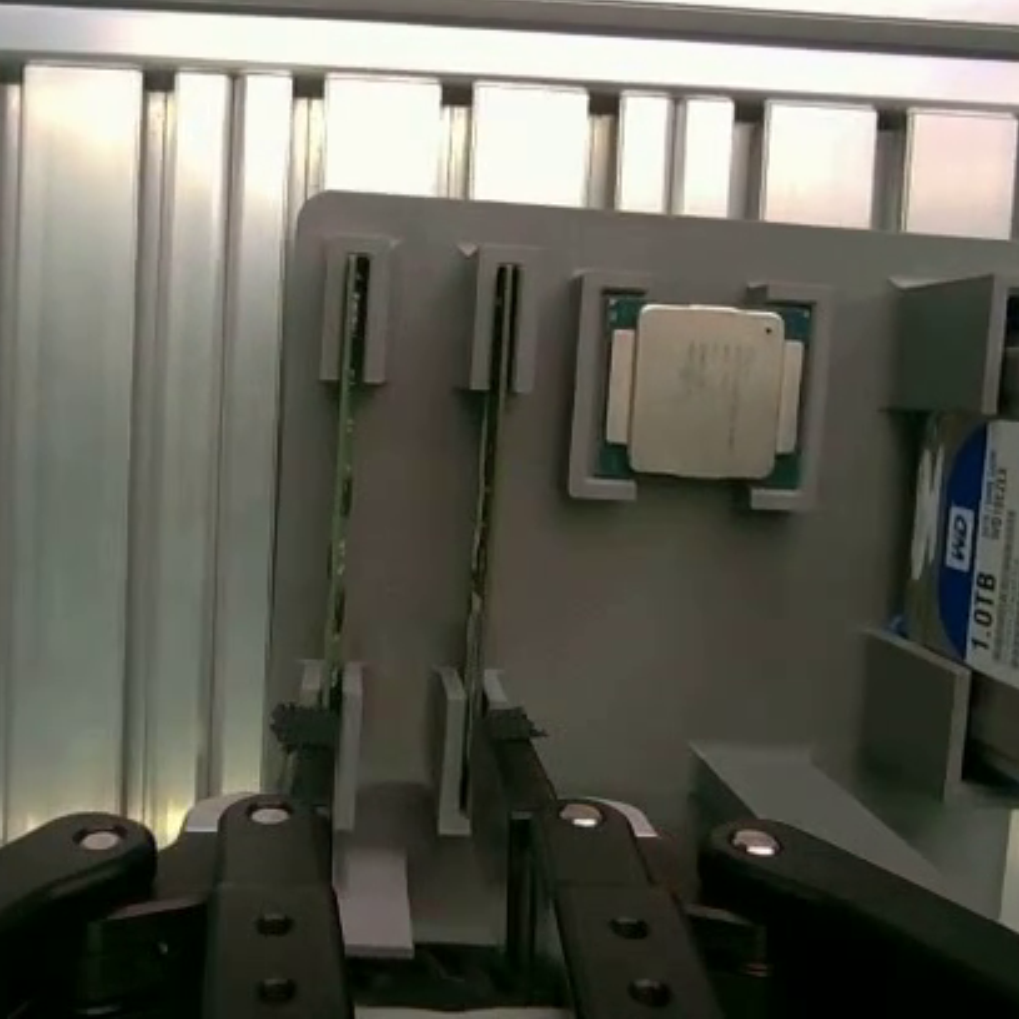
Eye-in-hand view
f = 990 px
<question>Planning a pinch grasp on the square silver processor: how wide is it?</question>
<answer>1.5 in.</answer>
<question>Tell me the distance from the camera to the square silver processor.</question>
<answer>9.7 in.</answer>
